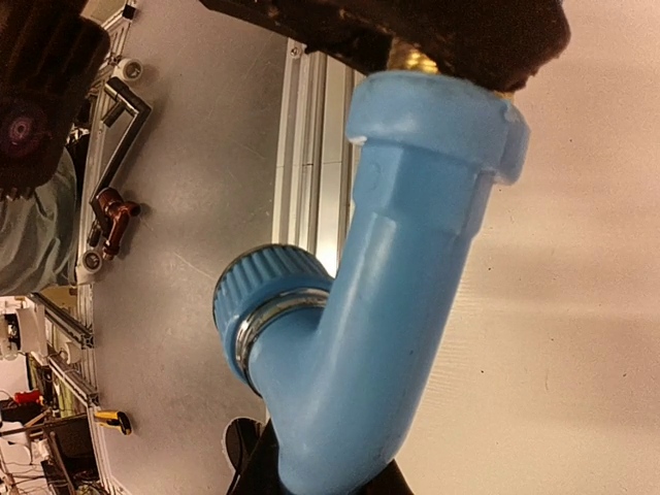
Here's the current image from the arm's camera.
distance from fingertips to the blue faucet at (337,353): 2.1 inches
